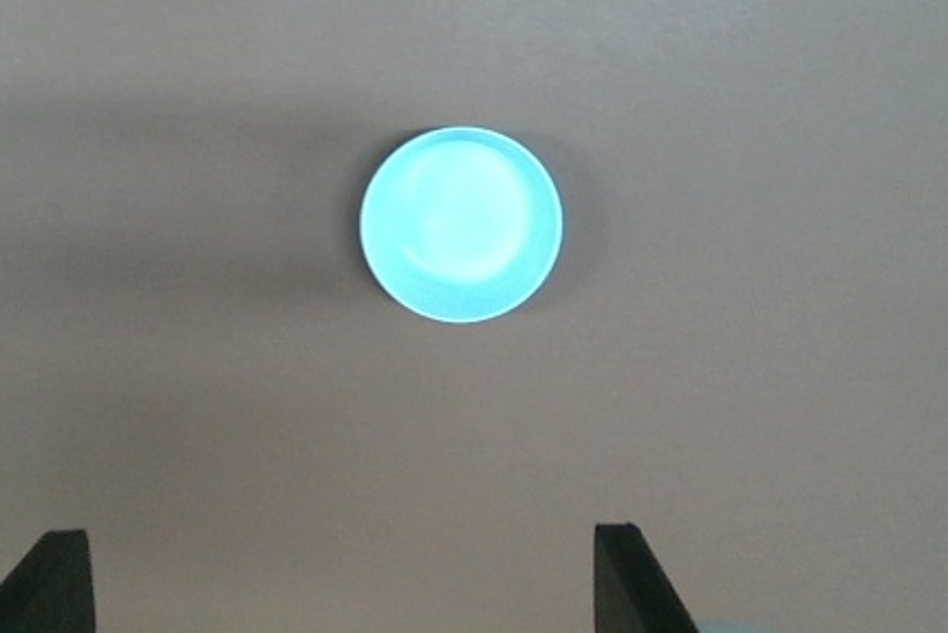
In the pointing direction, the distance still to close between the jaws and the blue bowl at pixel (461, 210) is 15.3 in.
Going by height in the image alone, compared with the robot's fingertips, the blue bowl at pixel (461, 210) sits higher.
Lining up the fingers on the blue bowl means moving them 2.1 in right and 1.1 in up.
